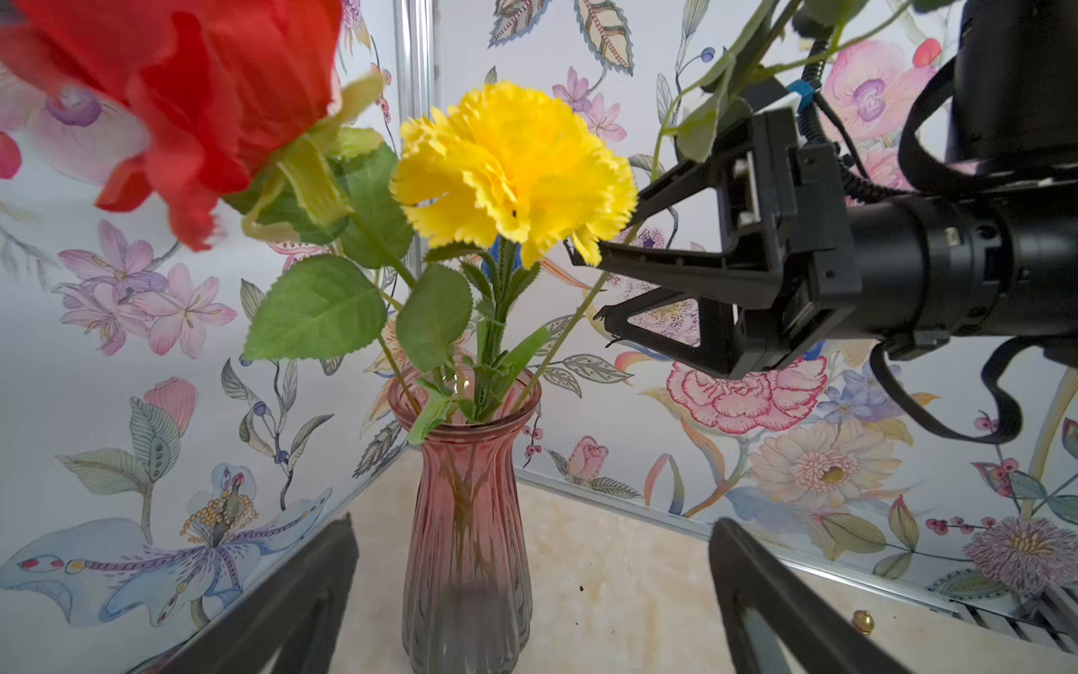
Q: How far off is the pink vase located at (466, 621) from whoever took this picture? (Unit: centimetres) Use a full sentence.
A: From the lens, the pink vase located at (466, 621) is about 25.9 centimetres away.
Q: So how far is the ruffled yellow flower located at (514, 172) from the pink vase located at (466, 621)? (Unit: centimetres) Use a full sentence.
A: The 3D distance between the ruffled yellow flower located at (514, 172) and the pink vase located at (466, 621) comes to 27.8 centimetres.
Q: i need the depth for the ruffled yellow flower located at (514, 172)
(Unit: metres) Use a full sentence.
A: Looking through the camera, the ruffled yellow flower located at (514, 172) is about 0.106 metres away.
